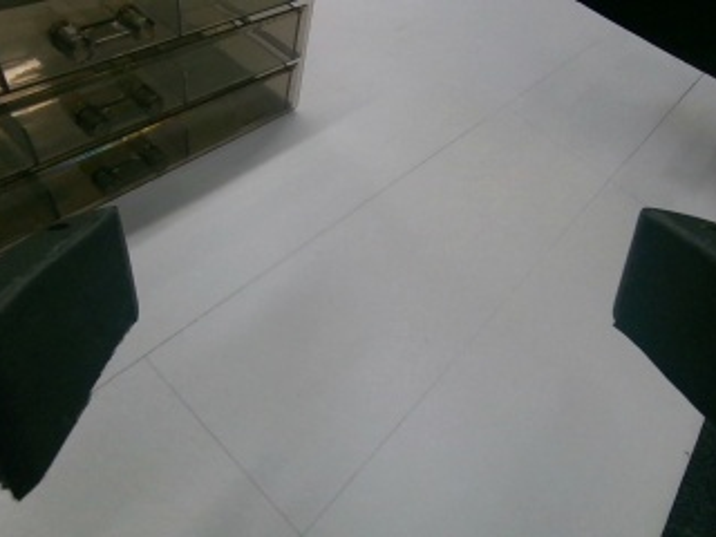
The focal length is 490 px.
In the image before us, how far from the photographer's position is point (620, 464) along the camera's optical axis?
0.216 m

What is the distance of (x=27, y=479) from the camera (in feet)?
0.200

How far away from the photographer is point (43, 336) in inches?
2.51

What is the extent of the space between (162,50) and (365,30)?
21.8cm

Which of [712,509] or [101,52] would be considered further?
[712,509]

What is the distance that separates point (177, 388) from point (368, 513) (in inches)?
3.40

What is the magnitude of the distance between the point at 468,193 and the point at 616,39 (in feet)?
1.044

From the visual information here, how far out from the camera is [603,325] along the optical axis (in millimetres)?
261

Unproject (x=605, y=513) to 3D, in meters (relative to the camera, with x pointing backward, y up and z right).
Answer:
(-0.201, -0.101, 0.102)

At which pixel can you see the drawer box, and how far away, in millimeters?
(61,106), 180 millimeters

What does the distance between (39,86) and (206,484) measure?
15.5 cm

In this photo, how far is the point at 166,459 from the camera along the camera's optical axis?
171 millimetres

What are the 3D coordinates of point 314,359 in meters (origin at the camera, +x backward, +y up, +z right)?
(-0.208, -0.039, -0.019)

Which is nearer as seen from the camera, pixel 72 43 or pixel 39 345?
pixel 39 345

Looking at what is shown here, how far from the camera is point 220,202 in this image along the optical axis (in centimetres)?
24.6

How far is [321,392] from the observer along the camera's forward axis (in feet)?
0.656

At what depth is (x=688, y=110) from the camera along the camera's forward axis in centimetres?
42.8

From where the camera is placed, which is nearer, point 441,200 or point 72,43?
point 72,43
